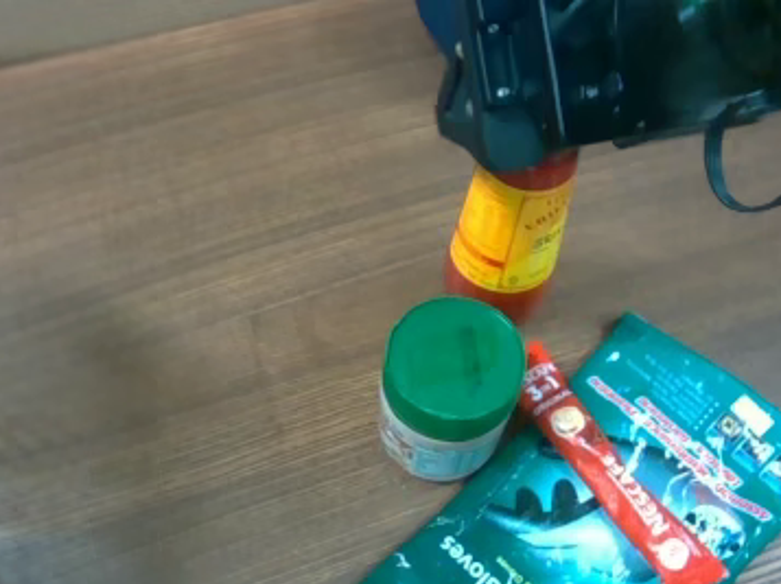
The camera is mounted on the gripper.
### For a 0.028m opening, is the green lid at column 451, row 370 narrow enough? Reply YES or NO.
NO

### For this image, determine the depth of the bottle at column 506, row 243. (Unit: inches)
approx. 14.1in

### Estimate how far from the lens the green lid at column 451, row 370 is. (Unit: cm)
approx. 32.4cm

